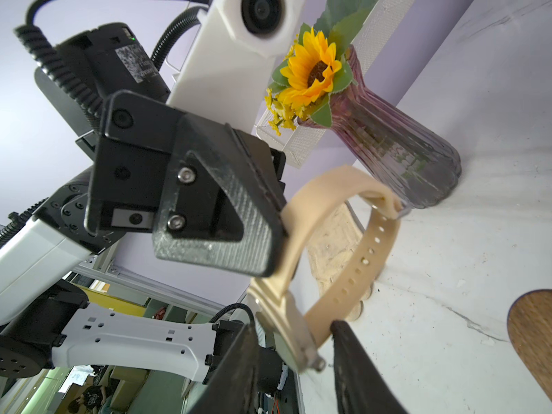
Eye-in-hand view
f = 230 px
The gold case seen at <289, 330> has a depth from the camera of 3in.
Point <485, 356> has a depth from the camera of 8in.
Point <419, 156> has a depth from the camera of 11in.
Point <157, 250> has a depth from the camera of 5in.
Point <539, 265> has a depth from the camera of 8in.
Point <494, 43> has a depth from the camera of 13in.
